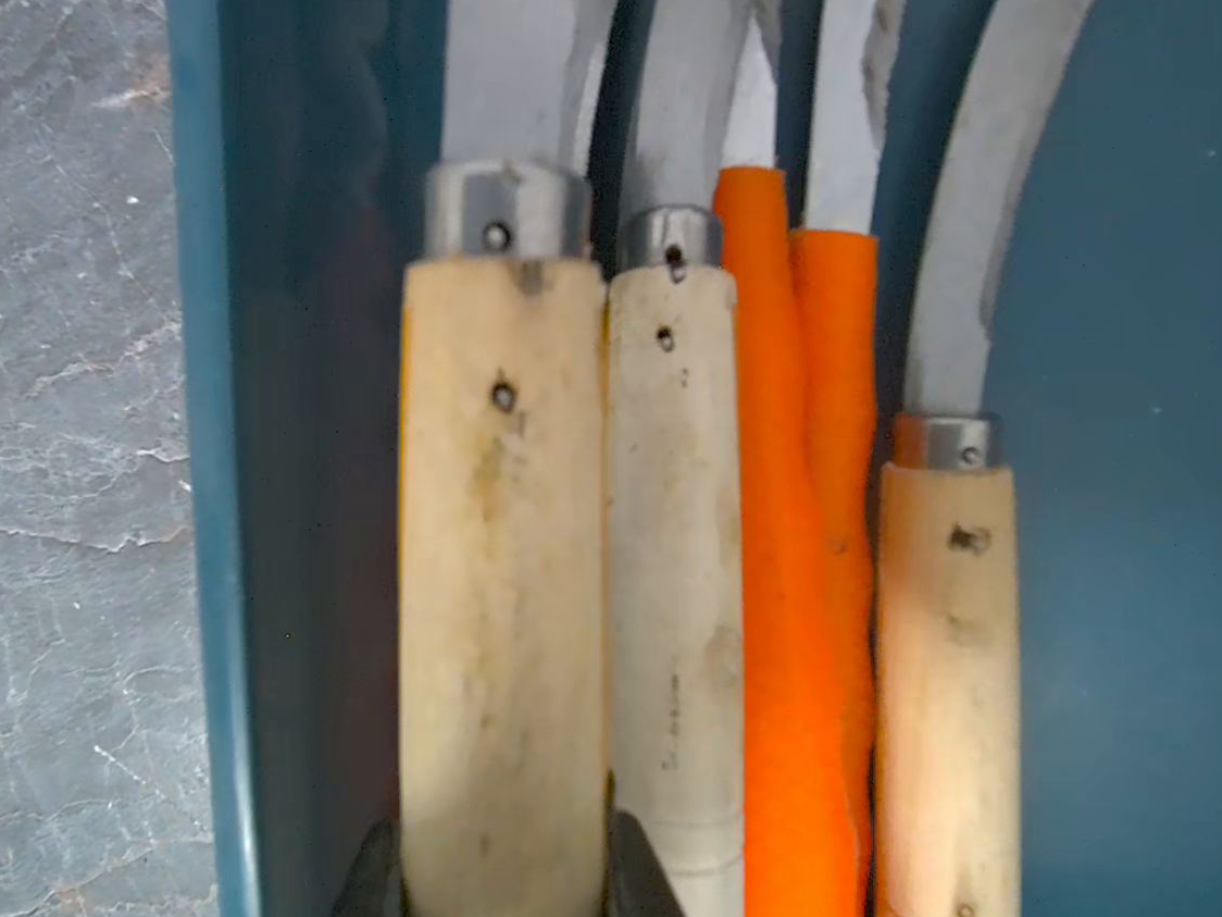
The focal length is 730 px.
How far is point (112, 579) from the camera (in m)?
0.191
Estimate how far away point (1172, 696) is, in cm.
13.9
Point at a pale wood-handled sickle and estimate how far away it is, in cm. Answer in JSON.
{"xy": [951, 592], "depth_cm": 12.3}
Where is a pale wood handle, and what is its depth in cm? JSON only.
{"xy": [502, 678], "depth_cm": 6.8}
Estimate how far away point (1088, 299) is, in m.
0.132
